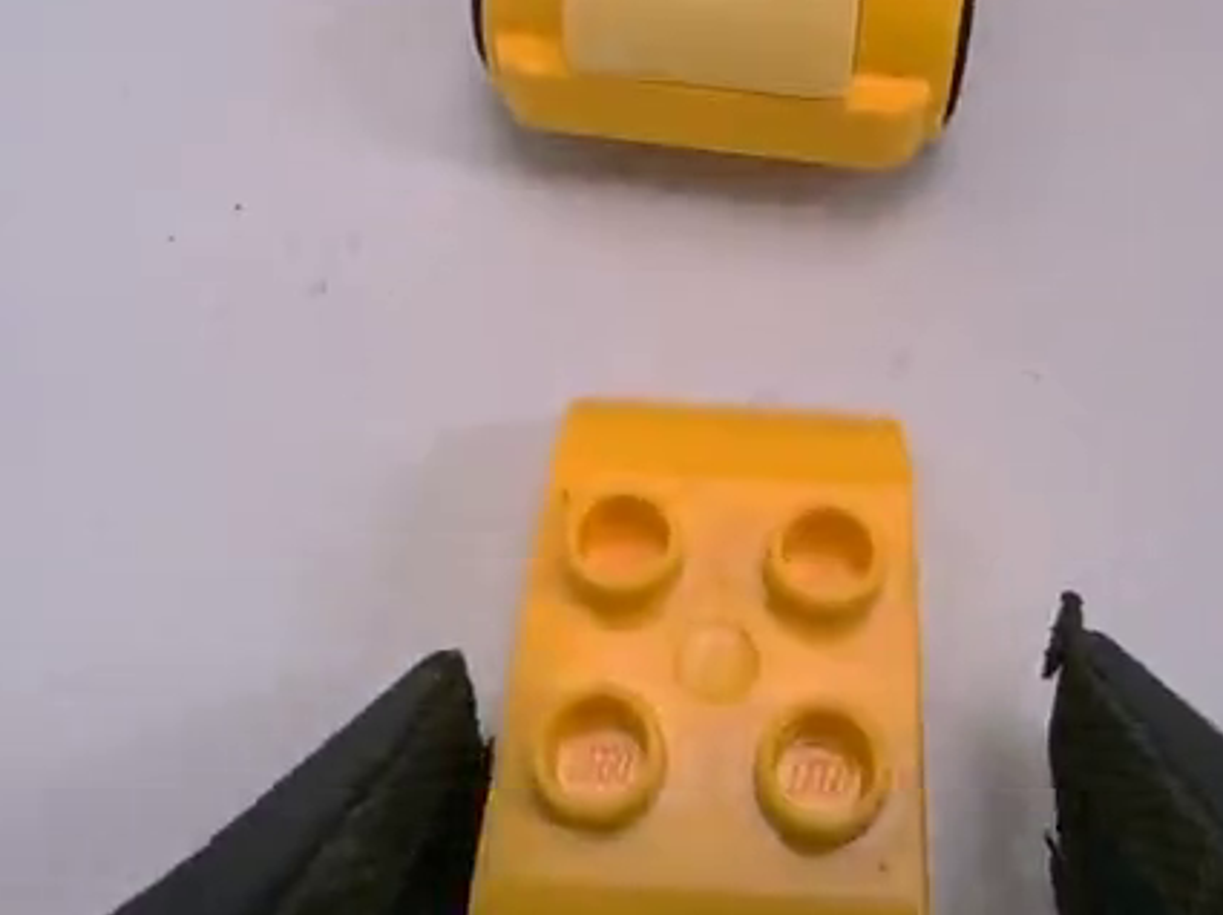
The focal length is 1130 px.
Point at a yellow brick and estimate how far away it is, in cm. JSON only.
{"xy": [712, 769], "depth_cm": 8.1}
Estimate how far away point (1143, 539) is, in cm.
11.8
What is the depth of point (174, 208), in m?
0.14
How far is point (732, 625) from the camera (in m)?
0.09
